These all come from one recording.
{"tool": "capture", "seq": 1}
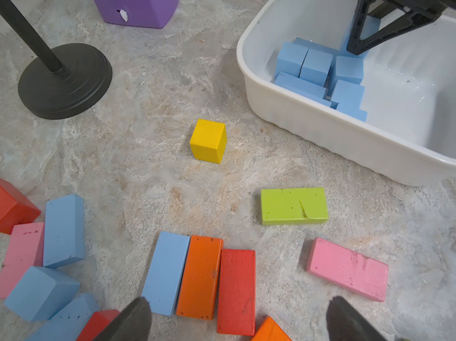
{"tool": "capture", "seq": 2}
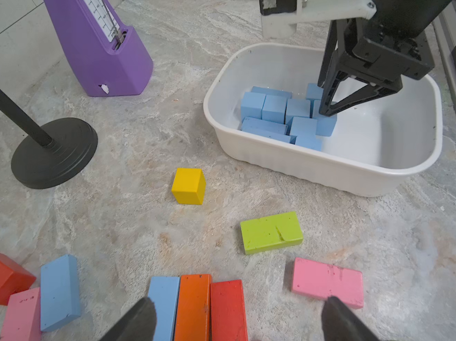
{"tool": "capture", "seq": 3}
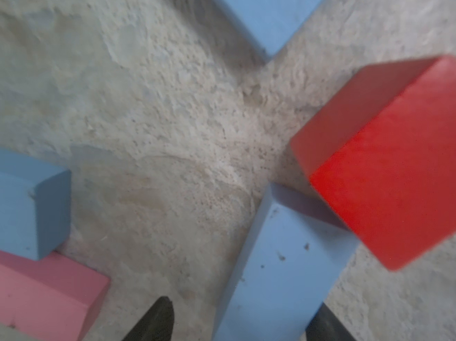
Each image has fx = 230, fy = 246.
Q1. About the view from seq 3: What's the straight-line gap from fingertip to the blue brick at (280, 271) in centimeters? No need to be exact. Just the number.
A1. 3

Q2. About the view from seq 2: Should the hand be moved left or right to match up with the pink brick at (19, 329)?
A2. left

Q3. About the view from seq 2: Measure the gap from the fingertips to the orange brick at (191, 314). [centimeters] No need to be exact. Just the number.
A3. 13

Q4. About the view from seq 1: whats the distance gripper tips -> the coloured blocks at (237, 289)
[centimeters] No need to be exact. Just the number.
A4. 10

